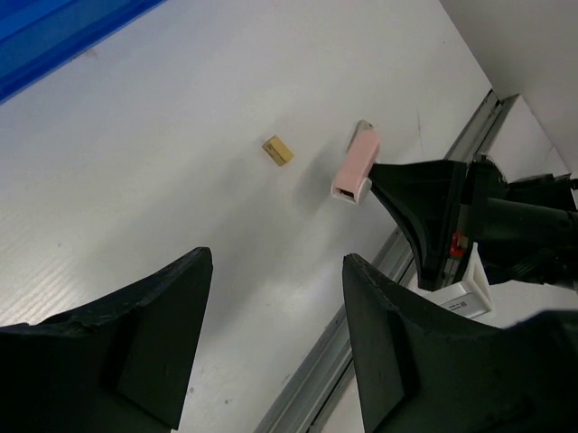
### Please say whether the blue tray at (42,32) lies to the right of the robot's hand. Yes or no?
no

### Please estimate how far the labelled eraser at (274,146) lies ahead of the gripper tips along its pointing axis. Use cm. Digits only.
23.3

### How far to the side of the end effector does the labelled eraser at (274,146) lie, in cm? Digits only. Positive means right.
-1.3

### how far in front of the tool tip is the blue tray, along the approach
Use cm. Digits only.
19.8

